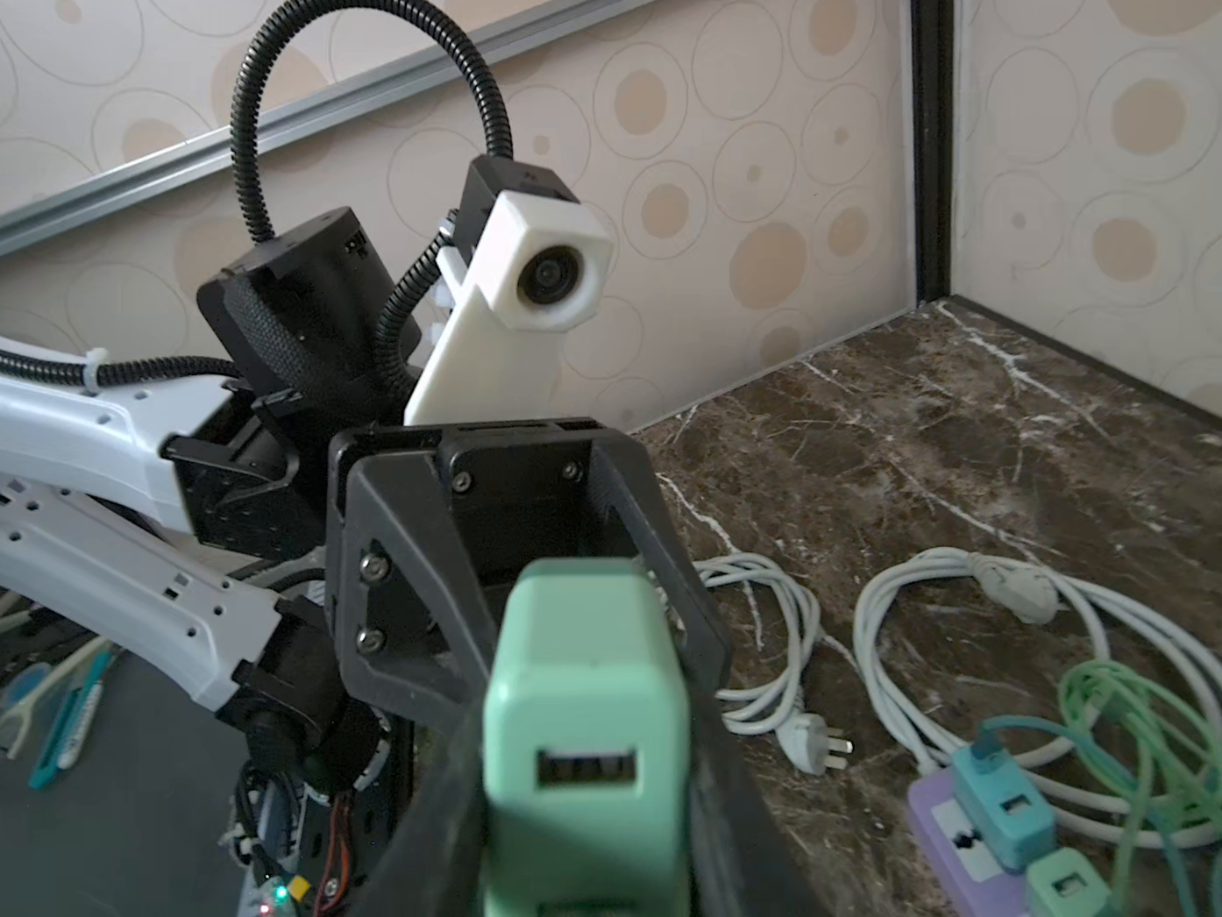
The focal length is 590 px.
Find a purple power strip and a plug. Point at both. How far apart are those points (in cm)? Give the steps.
Purple power strip: pixel (960, 860), depth: about 30.3 cm
Plug: pixel (813, 747), depth: about 37.1 cm
Difference in the image plane: about 5.2 cm
Depth difference = 37.1 - 30.3 = 6.8 cm
Total distance = sqrt(difference in the image plane^2 + depth difference^2) = sqrt(5.2^2 + 6.8^2) = 8.6 cm
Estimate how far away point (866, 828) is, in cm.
34.9
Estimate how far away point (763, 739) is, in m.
0.404
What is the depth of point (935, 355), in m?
0.660
